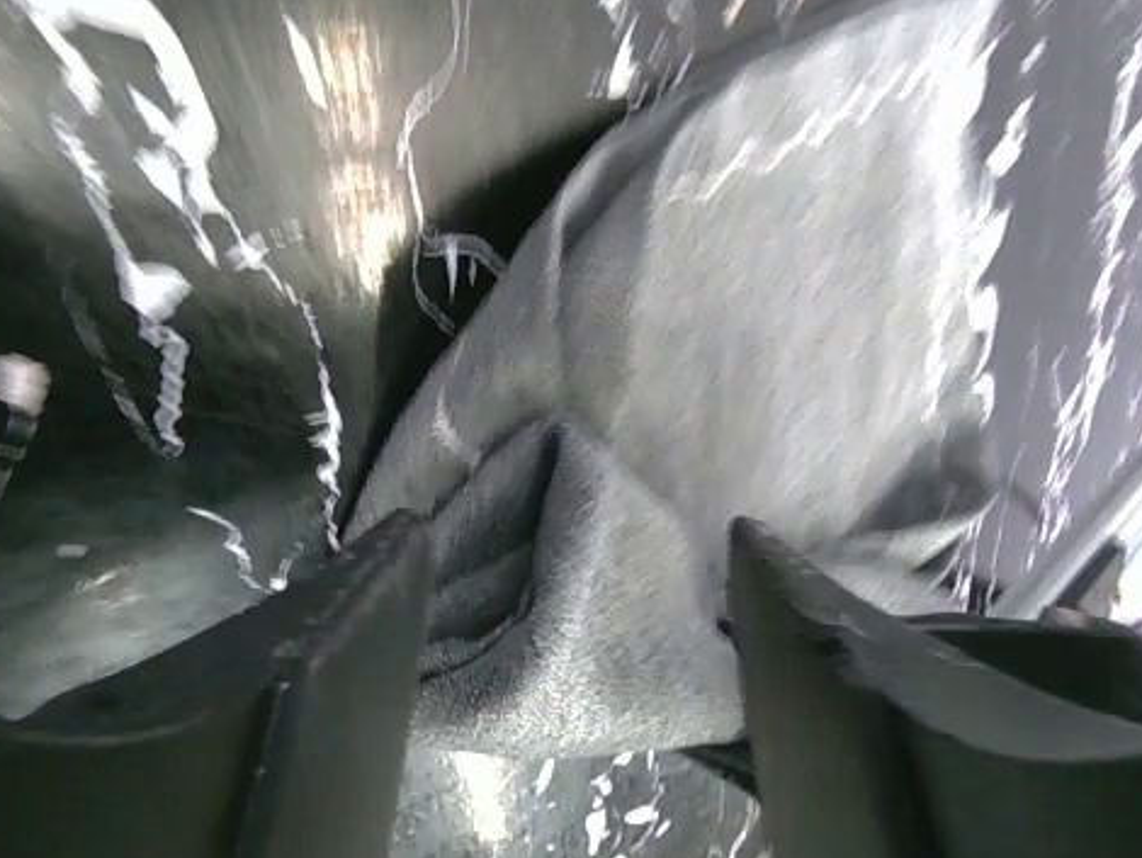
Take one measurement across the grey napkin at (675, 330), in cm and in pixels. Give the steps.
Real size: about 13.9 cm
Edge pixels: (673, 96), (680, 745)
Size in the image = sqrt((680 - 673)^2 + (745 - 96)^2) = 649 px
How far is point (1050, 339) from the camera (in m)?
0.403
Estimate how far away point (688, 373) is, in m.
0.224
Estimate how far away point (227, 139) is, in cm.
13.2
